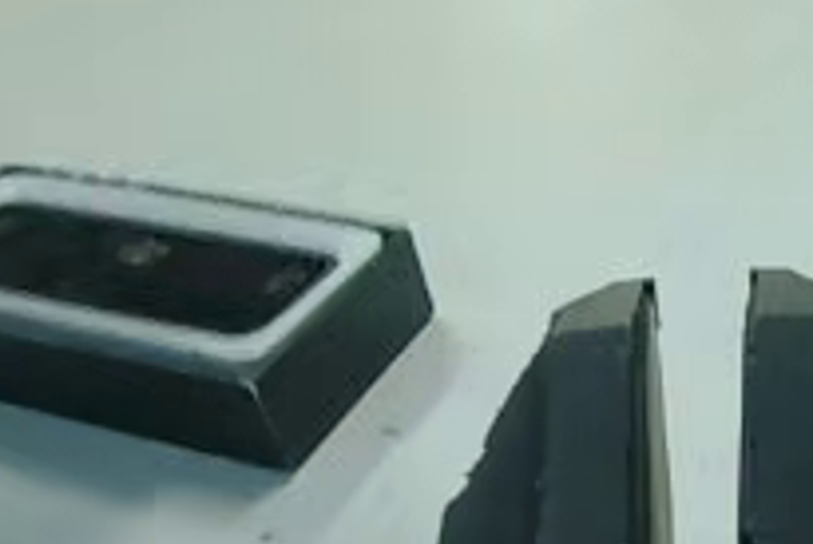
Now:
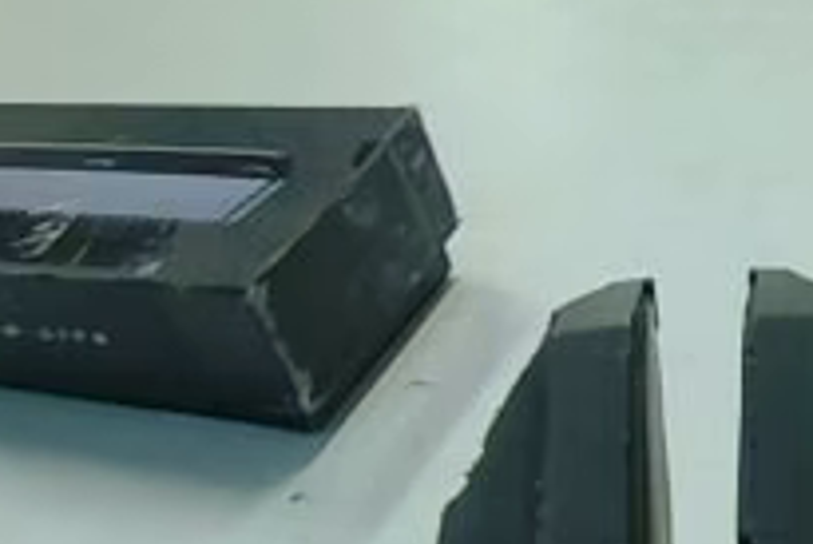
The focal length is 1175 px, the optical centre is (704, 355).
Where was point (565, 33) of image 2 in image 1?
[567, 67]
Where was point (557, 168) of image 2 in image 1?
[546, 214]
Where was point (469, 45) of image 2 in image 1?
[474, 72]
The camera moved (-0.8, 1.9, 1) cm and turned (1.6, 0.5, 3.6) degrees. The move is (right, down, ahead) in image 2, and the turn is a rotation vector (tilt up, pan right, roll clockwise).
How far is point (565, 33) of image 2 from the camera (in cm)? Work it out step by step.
In image 1: (567, 67)
Lens distortion: small
Without the rotation = (567, 67) rotated by (-1.6, -0.5, -3.6) degrees = (541, 111)
Disparity in y = 111 - 33 = 78 px
Pixels from centre = 111 - 355 = -244 px
Depth = (focal length × move down - pixels from centre × move ahead) / disparity = (1175 × 1.9 - (-244) × 1) / 78 = (2232.5 - (-244)) / 78 = 2476.5 / 78 = 31.8 cm
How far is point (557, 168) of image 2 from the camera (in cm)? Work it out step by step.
In image 1: (546, 214)
Lens distortion: small
Without the rotation = (546, 214) rotated by (-1.6, -0.5, -3.6) degrees = (529, 257)
Disparity in y = 257 - 168 = 89 px
Pixels from centre = 257 - 355 = -98 px
Depth = (focal length × move down - pixels from centre × move ahead) / disparity = (1175 × 1.9 - (-98) × 1) / 89 = (2232.5 - (-98)) / 89 = 2330.5 / 89 = 26.2 cm
